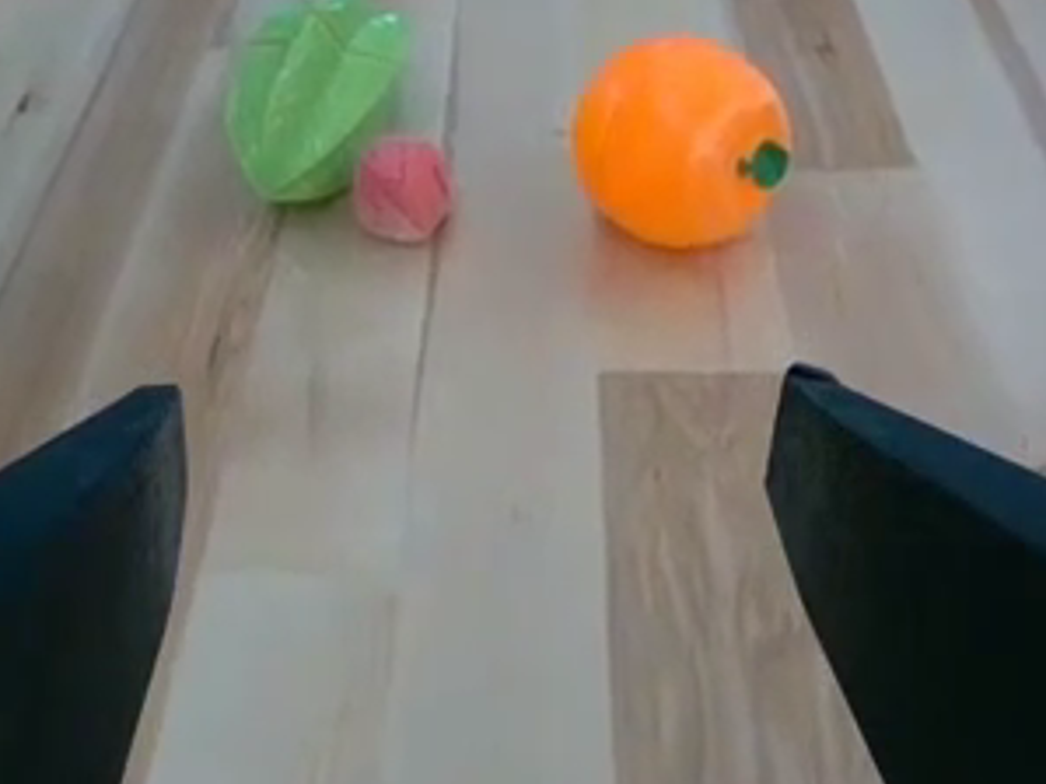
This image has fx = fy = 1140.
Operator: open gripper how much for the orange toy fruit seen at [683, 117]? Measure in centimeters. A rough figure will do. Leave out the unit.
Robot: 5
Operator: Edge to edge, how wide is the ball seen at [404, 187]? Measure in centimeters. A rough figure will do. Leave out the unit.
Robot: 3
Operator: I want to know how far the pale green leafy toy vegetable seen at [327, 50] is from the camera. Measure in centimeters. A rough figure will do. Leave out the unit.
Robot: 33
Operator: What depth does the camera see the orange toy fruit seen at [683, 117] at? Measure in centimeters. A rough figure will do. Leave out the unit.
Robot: 28
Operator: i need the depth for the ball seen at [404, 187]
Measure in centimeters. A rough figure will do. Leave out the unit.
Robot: 32
